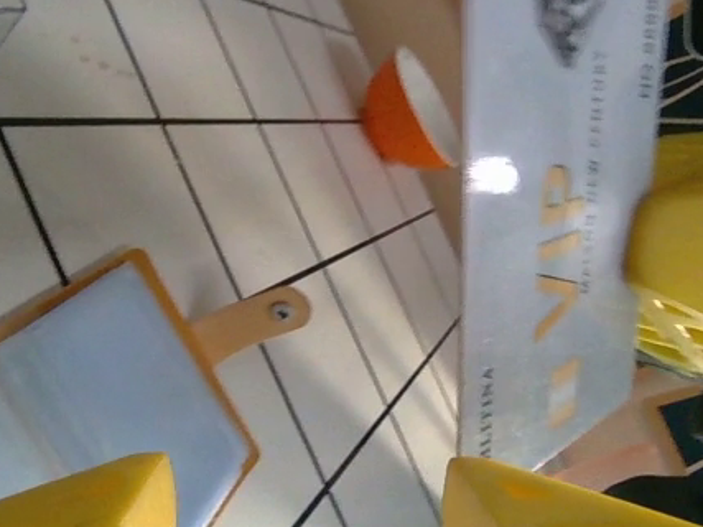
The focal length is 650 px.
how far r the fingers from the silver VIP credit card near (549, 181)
Around 5.7 cm.
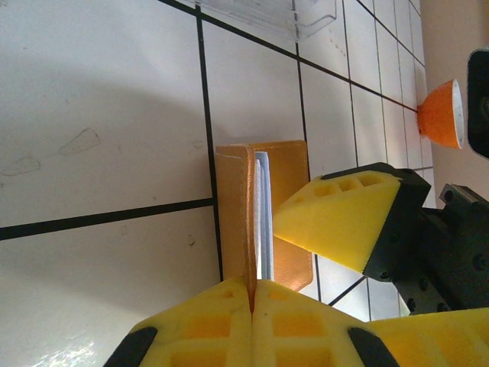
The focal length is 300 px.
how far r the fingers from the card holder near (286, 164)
Around 10.5 cm.
